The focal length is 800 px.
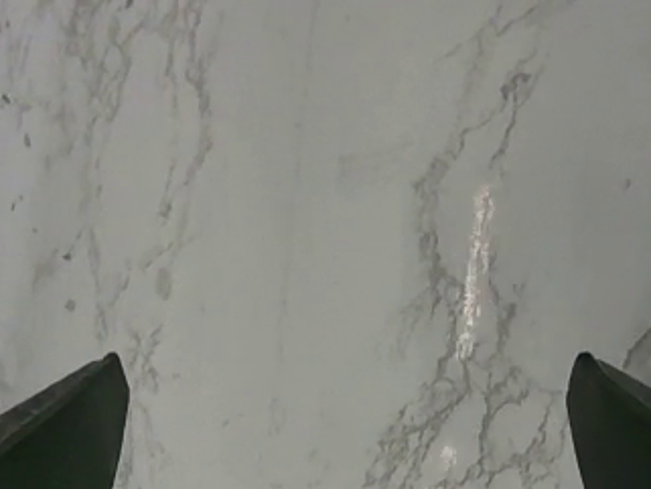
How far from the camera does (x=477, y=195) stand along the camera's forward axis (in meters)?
0.21

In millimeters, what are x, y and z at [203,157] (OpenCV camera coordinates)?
(-46, -33, 306)

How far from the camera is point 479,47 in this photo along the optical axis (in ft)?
0.68

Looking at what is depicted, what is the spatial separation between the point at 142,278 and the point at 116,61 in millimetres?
100

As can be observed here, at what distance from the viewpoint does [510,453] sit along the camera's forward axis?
197 mm

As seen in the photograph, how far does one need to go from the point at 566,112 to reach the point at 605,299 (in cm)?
4.5

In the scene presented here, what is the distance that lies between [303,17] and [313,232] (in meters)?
0.07

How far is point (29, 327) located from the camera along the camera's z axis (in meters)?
0.44

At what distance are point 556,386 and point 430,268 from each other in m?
0.05

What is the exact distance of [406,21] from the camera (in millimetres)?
227

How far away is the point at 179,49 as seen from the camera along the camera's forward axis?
0.32m

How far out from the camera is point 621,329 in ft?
0.57

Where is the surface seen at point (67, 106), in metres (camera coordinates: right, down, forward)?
(-0.128, -0.069, 0.401)

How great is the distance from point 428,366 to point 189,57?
16.6 centimetres

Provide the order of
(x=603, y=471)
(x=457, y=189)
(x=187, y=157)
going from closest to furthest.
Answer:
1. (x=603, y=471)
2. (x=457, y=189)
3. (x=187, y=157)

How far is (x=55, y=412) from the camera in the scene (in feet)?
0.39

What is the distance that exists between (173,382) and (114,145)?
0.11m

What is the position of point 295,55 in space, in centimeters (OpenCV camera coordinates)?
(-1.0, -6.2, 26.5)

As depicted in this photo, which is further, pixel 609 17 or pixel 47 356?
pixel 47 356

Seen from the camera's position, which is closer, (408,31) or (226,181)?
(408,31)

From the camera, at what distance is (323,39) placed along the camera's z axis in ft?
0.83

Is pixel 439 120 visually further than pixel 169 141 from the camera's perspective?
No

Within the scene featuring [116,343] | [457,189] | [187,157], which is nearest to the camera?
[457,189]
